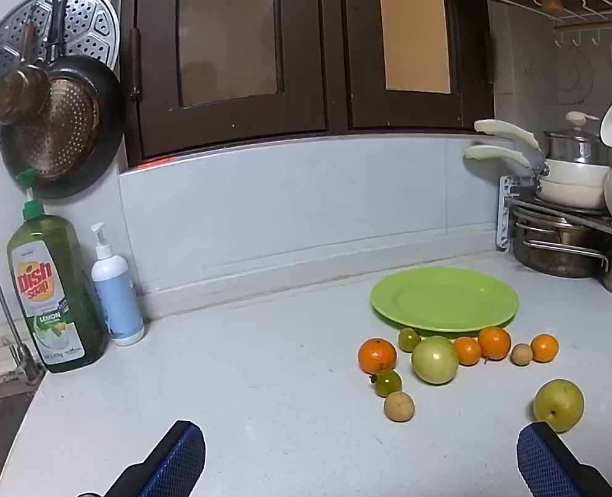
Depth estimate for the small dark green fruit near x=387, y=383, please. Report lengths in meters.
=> 0.344
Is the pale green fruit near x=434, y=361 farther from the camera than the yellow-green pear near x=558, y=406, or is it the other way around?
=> pale green fruit
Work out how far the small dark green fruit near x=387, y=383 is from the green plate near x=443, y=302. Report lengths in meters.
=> 0.231
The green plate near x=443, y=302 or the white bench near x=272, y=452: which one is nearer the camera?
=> white bench
